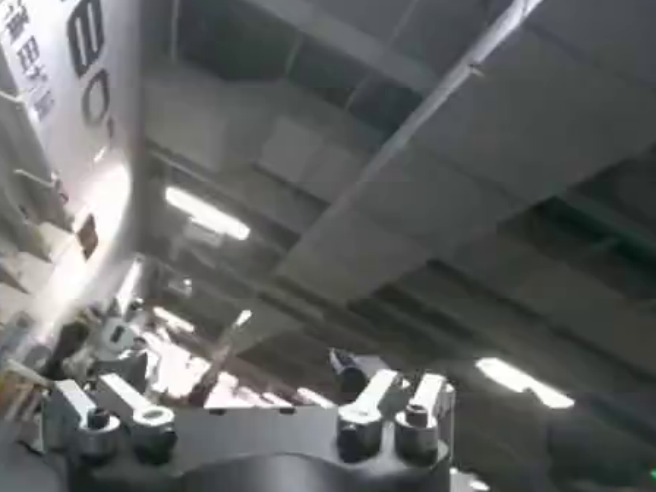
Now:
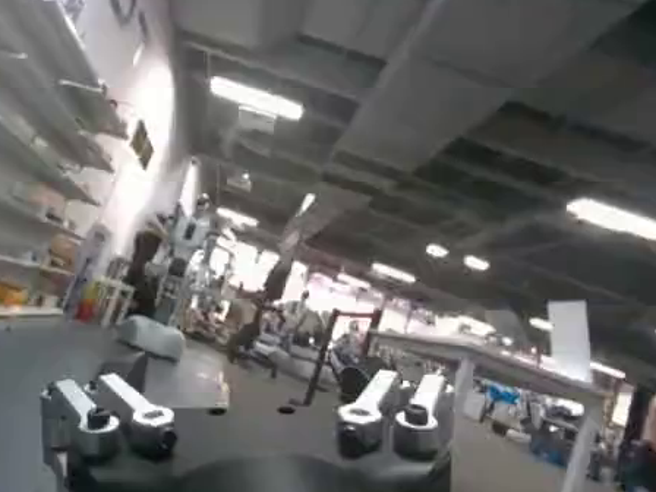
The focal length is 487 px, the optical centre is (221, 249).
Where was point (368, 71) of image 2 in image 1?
[313, 209]
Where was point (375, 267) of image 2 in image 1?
[301, 390]
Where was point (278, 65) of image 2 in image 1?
[232, 188]
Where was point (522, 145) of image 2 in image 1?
[441, 300]
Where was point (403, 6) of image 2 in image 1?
[347, 161]
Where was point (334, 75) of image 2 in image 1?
[281, 207]
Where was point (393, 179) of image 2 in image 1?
[326, 310]
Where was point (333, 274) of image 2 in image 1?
[259, 391]
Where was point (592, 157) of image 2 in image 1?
[500, 321]
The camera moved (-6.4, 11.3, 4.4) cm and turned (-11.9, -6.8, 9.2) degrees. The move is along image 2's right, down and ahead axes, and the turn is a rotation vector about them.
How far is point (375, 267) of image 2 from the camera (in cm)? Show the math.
Same point in image 1: (301, 390)
Lens distortion: small
Corrected for the turn = (301, 390) rotated by (11.9, 6.8, -9.2) degrees = (371, 269)
Disparity in x = 371 − 375 = -4 px, too small to triangulate
Depth by eye ≈ 832.7 cm
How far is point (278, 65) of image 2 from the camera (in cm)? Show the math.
Same point in image 1: (232, 188)
Lens distortion: small
Corrected for the turn = (232, 188) rotated by (11.9, 6.8, -9.2) degrees = (273, 74)
Disparity in y = 74 − 65 = 9 px, too small to triangulate
Depth by eye ≈ 588.2 cm
